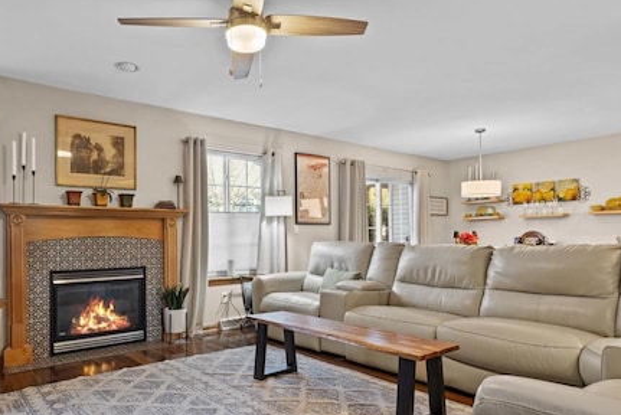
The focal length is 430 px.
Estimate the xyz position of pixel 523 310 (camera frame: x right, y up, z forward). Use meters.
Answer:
(1.57, -0.78, 3.34)

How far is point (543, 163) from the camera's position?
724 cm

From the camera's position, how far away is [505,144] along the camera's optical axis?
23.4 ft

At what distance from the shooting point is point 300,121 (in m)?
5.47

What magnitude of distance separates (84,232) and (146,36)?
1.96 meters

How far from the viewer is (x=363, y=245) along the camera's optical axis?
4781 mm

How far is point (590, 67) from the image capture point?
404 centimetres

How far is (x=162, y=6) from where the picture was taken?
2714 mm

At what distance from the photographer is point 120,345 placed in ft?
13.3

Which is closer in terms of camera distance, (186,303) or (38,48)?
(38,48)

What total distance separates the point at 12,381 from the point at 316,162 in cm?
446

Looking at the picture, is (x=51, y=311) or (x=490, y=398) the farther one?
(x=51, y=311)

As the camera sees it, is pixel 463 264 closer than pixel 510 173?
Yes

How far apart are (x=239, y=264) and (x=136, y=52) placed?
286 cm

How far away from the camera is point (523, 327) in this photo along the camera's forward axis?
2.96 metres

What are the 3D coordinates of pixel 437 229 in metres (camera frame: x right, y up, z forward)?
(2.29, -0.44, 8.20)

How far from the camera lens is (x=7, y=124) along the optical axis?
361 centimetres

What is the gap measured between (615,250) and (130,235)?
161 inches

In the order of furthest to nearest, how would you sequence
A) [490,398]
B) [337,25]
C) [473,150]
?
[473,150], [337,25], [490,398]

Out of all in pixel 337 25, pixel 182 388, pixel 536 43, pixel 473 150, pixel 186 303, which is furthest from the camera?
pixel 473 150

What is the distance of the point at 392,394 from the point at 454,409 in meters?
0.40

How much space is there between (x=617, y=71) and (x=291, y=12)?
3.05m

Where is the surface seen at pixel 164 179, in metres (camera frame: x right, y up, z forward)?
(-1.61, 0.30, 4.62)
